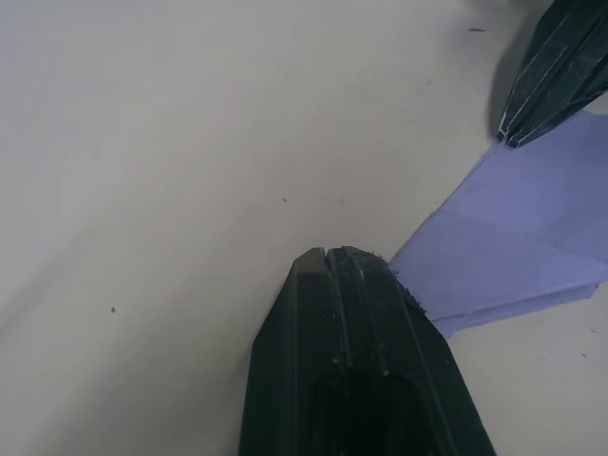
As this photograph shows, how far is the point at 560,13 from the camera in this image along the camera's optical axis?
0.12 m

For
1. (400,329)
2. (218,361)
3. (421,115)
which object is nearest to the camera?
(400,329)

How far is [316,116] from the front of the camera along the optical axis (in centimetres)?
12.5

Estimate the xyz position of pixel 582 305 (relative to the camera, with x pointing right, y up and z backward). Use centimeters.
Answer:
(6.8, -1.9, -9.0)

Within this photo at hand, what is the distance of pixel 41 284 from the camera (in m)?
0.10

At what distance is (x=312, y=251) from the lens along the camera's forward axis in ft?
0.31

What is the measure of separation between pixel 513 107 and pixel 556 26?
0.03 meters

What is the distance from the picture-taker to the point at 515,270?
94 millimetres

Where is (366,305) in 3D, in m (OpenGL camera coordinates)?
(0.011, -0.014, -0.065)

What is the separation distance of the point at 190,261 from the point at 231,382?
1.28 inches

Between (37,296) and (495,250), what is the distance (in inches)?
4.68

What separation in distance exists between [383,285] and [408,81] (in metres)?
0.09

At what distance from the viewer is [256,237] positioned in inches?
4.01

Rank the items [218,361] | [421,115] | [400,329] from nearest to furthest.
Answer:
[400,329] → [218,361] → [421,115]

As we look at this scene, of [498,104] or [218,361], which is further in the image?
[498,104]

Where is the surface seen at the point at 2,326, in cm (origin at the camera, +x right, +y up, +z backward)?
(-7.4, -2.4, -9.0)

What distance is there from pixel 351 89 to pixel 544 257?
0.08 metres

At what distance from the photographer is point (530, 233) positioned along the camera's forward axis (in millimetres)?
100

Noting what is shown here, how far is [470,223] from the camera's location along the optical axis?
0.331 feet

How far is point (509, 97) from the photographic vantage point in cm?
12.0

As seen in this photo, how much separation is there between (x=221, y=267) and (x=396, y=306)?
0.05 m

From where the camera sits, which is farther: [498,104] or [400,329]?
[498,104]

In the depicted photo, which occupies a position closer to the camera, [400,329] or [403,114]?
[400,329]
